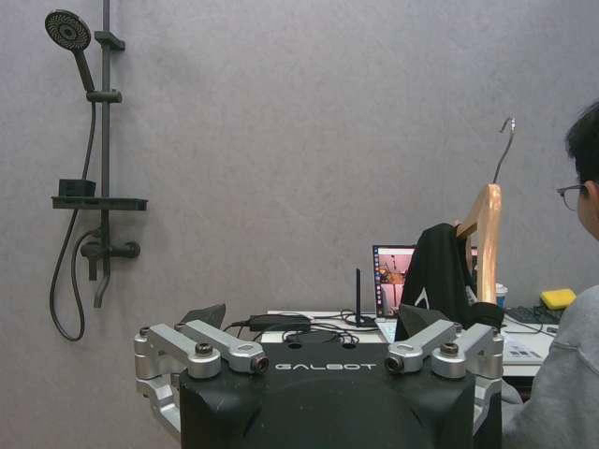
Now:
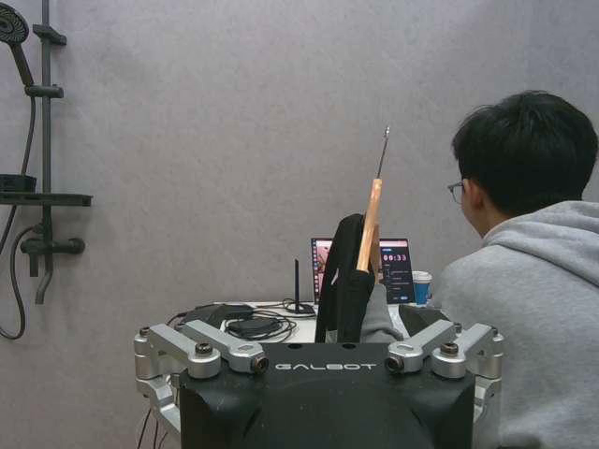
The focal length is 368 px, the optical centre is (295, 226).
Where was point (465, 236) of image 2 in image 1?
[544, 243]
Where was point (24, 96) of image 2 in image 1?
[86, 102]
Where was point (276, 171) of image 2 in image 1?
[333, 173]
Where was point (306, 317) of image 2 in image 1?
[368, 331]
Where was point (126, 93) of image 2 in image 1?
[181, 95]
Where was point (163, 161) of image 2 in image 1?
[217, 164]
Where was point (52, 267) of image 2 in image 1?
[110, 271]
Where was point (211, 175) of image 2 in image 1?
[266, 178]
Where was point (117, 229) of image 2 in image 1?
[171, 234]
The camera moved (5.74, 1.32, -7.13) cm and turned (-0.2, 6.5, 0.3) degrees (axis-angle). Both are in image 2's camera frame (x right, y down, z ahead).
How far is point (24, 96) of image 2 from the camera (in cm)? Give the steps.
Match in image 1: (86, 102)
Lens distortion: small
With the camera's turn undone = (86, 102) rotated by (0.2, -6.5, -0.3) degrees = (26, 92)
Parallax in y = 92 − 96 = -4 px, too small to triangulate
Estimated depth ≈ 126.4 cm
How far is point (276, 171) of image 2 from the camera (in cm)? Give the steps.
Match in image 1: (333, 173)
Lens distortion: small
With the camera's turn undone = (333, 173) rotated by (0.2, -6.5, -0.3) degrees = (291, 172)
Parallax in x = 291 − 276 = 15 px
Pixels from centre = 291 − 295 = -4 px
Depth = (focal length × move right − pixels from centre × move ahead) ÷ parallax = (368 × 5.74 − (-4) × (-7.13)) ÷ 15 = (2112.32 − 28.52) ÷ 15 = 2083.8 ÷ 15 = 138.9 cm
